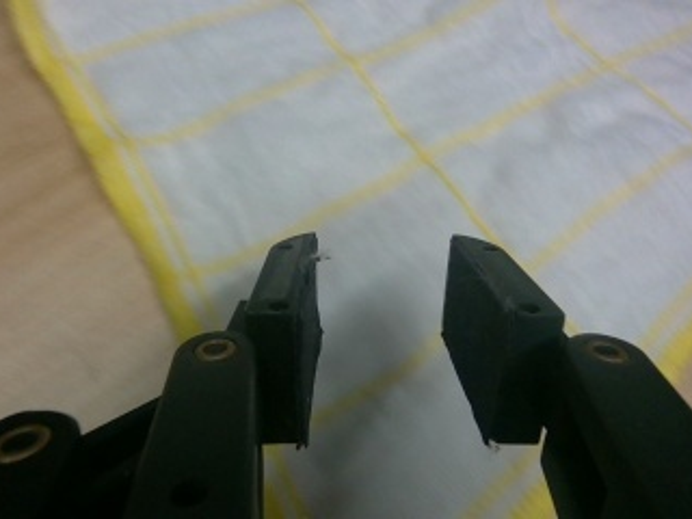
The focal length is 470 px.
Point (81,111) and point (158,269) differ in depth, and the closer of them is point (158,269).
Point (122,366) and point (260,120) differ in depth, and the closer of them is point (122,366).
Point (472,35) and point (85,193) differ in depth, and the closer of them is point (85,193).
